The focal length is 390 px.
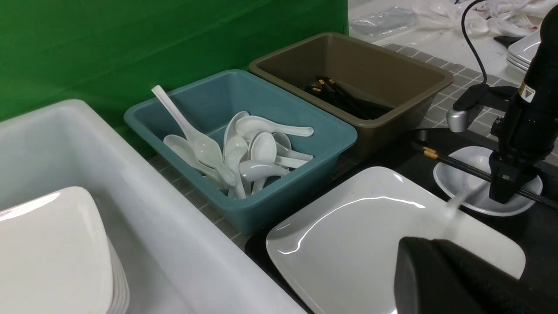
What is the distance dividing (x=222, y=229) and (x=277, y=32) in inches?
17.02

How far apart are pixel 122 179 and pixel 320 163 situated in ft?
0.777

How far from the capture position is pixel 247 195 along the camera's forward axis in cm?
56.5

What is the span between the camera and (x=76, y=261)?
458 mm

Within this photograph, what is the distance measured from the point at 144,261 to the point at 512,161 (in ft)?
1.533

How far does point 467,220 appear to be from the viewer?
1.660 feet

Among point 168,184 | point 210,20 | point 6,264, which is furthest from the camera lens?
point 210,20

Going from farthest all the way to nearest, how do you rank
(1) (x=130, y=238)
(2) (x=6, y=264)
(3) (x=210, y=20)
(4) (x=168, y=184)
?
(3) (x=210, y=20) > (1) (x=130, y=238) > (2) (x=6, y=264) > (4) (x=168, y=184)

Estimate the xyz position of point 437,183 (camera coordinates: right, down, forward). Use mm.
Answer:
(219, 31, 551)

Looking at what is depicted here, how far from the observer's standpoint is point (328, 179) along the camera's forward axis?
580mm

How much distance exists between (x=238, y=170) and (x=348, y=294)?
9.04 inches

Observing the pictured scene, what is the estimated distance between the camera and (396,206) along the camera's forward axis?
0.545 m

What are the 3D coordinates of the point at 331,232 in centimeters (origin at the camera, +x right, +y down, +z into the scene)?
(6.7, 9.3, 51.6)

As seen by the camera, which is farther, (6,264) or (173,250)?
(6,264)

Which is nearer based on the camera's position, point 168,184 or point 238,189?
point 168,184

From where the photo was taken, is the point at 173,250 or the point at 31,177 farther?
the point at 31,177

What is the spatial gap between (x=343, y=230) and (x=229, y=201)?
0.160m

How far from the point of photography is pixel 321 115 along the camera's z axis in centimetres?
59.7

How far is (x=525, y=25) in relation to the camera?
102.5 centimetres

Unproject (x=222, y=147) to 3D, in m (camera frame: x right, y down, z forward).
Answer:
(-0.101, -0.026, 0.691)

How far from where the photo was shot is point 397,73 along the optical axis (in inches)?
29.32

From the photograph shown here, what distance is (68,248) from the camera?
1.552 feet

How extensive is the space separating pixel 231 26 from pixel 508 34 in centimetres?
72.1
